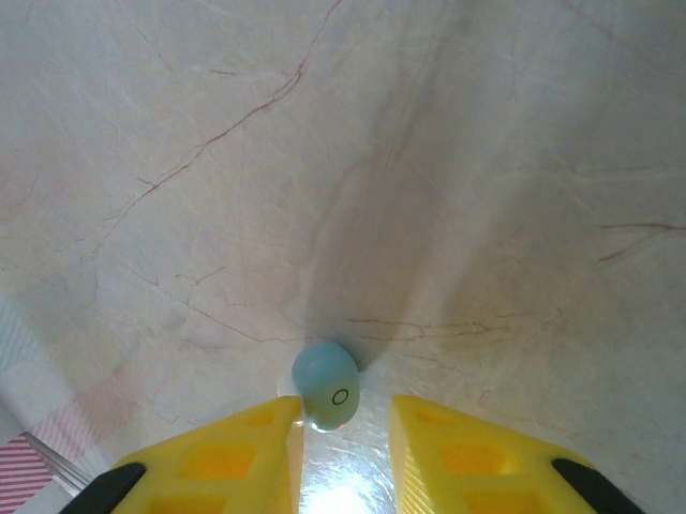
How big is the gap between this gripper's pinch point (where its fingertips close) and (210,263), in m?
0.054

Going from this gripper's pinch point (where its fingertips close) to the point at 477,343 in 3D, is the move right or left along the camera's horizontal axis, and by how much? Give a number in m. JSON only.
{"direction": "right", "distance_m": 0.024}

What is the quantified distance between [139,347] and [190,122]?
0.378 ft

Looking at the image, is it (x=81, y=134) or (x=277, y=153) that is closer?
(x=277, y=153)

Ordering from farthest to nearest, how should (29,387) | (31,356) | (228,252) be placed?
(29,387) > (31,356) > (228,252)

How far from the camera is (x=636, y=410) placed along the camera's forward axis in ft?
0.217

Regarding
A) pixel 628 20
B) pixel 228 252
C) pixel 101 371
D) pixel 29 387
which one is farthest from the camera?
pixel 29 387

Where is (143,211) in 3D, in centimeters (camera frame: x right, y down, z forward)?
(-5.7, -1.4, 12.2)

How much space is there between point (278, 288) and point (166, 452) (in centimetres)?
4.5

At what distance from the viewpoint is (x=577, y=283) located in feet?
0.204

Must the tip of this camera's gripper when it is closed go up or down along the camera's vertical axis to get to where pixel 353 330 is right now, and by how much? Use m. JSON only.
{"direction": "up", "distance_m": 0.019}

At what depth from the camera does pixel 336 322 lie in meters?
0.097

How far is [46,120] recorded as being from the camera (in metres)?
0.128

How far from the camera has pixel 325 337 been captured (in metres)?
0.102

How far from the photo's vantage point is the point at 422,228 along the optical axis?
73 millimetres

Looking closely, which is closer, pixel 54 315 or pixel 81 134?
pixel 81 134

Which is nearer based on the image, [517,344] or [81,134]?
[517,344]

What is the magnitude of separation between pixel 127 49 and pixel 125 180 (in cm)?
3.8

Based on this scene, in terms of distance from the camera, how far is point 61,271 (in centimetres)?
18.4

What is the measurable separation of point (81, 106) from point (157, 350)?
0.093m

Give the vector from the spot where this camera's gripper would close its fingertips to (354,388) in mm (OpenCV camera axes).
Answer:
(2, -5, 4)

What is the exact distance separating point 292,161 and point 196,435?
0.052 m

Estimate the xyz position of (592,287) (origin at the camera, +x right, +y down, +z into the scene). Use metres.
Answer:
(0.037, 0.004, 0.061)

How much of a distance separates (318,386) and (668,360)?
0.209ft

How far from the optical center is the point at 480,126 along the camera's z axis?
60 mm

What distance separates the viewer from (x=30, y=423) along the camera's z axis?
47.3 cm

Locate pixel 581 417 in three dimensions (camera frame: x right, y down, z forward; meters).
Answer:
(0.042, 0.027, 0.072)
